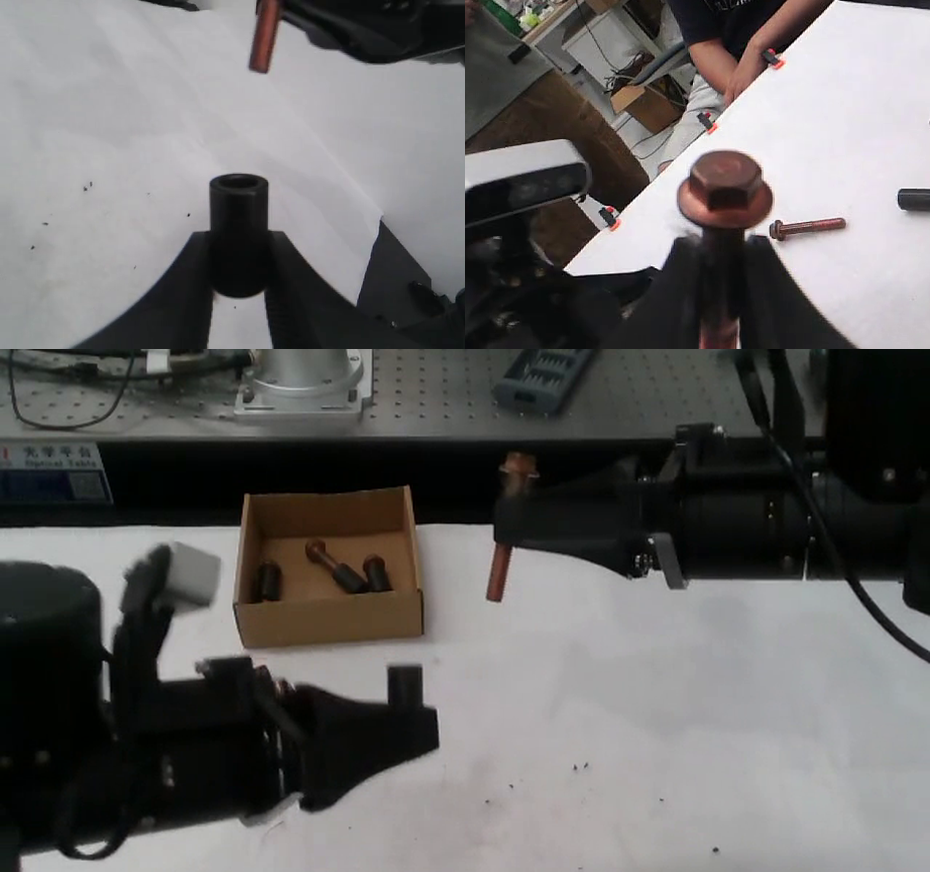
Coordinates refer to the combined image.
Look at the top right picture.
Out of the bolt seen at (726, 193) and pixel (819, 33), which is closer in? The bolt seen at (726, 193).
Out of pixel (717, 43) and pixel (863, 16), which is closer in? Pixel (863, 16).
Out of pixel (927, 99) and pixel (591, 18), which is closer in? Pixel (927, 99).
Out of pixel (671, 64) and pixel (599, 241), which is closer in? Pixel (599, 241).
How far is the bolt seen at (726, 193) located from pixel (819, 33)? 0.591 metres.
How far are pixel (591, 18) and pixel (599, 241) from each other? 1.703 metres.
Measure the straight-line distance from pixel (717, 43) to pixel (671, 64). 0.179 metres.
